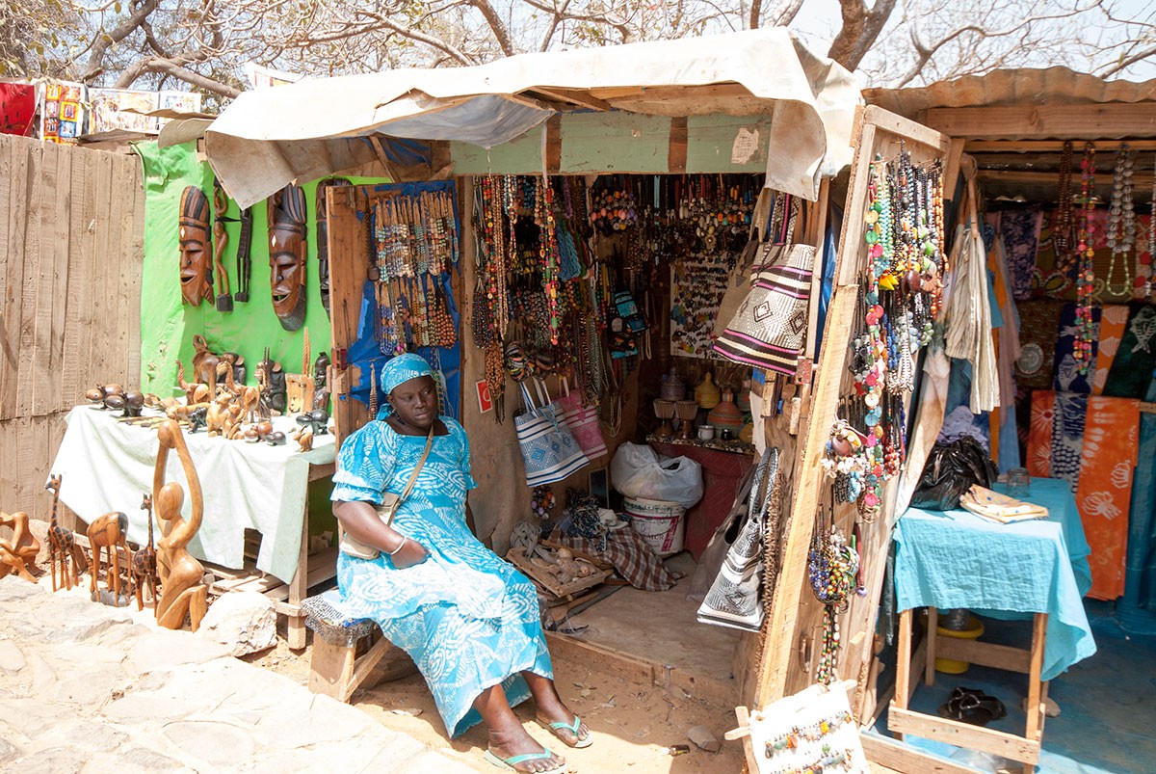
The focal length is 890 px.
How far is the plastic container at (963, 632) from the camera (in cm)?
463.3
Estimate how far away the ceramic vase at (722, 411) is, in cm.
635.9
